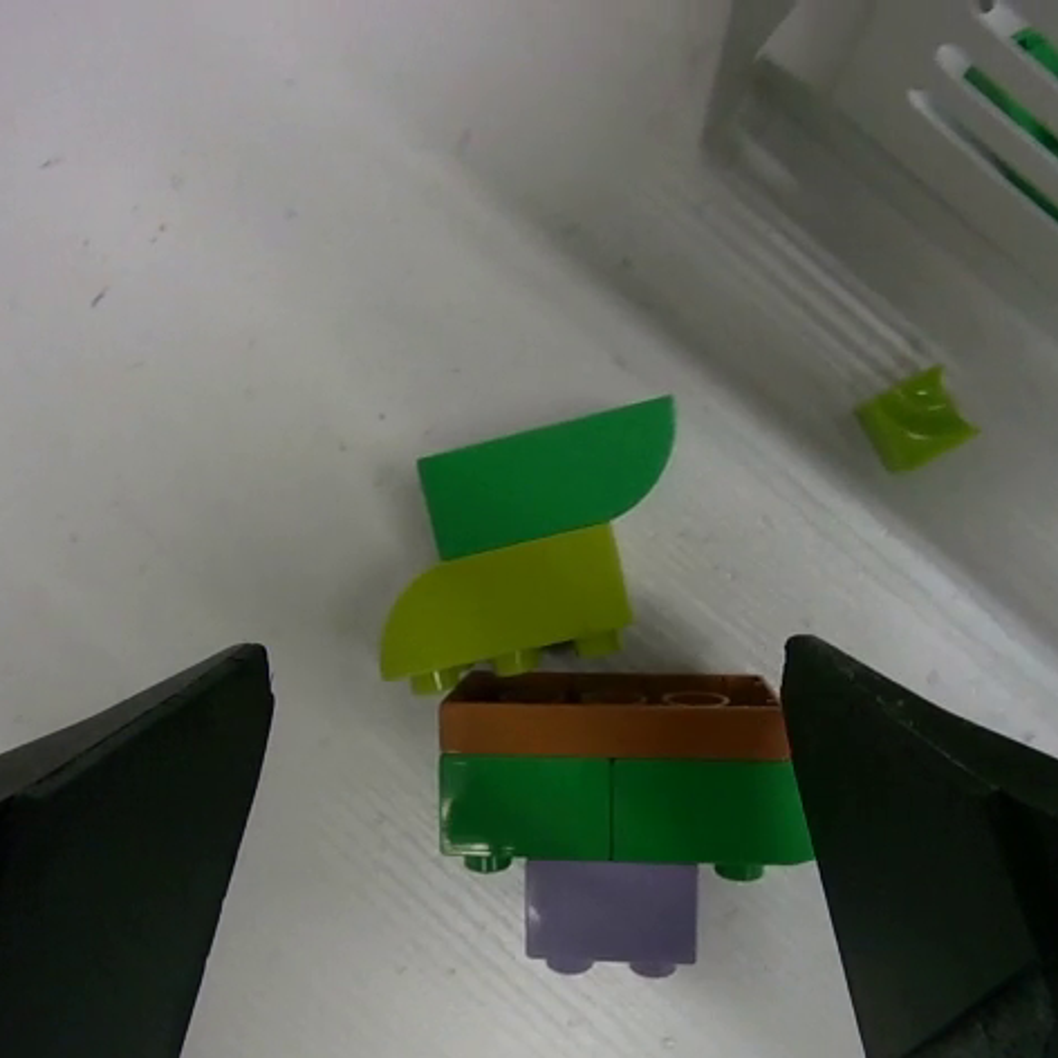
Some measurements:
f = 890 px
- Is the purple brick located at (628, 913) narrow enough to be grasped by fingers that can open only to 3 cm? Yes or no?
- Yes.
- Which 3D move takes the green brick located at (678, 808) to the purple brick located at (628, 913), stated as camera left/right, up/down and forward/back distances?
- 0.9 cm left; 2.0 cm down; 0.2 cm forward.
